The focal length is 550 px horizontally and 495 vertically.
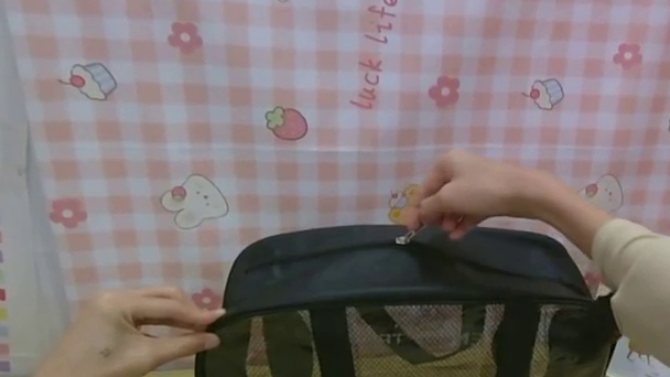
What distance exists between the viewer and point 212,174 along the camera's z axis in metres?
0.672

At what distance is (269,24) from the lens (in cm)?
62.3

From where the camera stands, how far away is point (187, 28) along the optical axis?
2.029 feet

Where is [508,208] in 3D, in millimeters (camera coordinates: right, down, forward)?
(122, 15, 376)

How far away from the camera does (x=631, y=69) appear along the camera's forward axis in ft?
2.092

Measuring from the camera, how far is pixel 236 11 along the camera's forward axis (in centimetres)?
61.6

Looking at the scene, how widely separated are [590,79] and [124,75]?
53.1 centimetres

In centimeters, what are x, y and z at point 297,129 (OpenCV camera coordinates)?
(-3.9, -7.4, 65.1)

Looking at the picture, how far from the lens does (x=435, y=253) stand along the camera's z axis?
47.0cm

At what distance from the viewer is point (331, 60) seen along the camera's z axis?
2.086ft

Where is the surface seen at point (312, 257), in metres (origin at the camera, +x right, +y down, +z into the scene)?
(-0.017, 0.066, 0.475)

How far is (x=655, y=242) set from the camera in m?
0.295

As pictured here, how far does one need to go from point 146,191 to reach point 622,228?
1.743 feet

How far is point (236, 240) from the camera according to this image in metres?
0.698

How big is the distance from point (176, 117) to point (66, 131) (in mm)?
113
